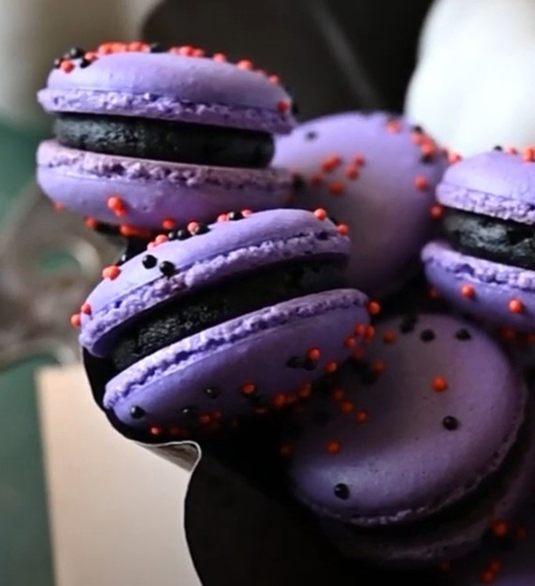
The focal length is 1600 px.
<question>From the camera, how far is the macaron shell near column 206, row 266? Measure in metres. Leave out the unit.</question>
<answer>0.25</answer>
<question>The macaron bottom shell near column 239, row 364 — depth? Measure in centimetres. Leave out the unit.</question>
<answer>25</answer>
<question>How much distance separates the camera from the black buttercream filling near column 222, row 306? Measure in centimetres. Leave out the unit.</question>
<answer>25</answer>
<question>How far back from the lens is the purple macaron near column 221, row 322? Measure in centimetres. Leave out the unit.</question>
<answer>25</answer>
